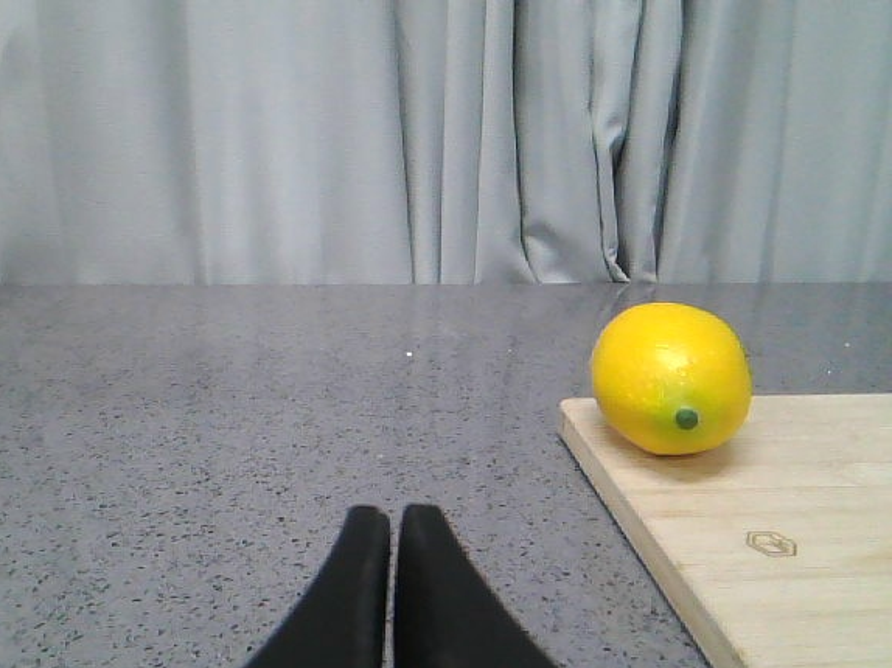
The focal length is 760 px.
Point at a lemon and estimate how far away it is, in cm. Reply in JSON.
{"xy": [673, 378], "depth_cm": 30.7}
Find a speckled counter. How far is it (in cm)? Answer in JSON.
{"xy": [210, 451], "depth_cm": 38.5}
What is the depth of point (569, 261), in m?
0.736
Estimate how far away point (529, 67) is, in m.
0.676
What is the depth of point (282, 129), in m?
0.684
